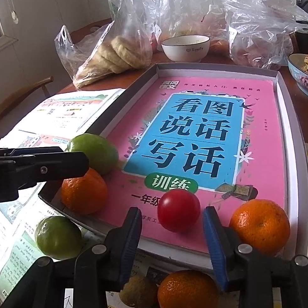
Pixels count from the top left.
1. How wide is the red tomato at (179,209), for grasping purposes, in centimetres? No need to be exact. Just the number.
3
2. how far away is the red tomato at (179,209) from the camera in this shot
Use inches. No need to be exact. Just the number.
5
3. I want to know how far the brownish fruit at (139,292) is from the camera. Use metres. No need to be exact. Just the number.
0.11
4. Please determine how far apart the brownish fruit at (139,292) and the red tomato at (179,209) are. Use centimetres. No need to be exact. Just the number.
6
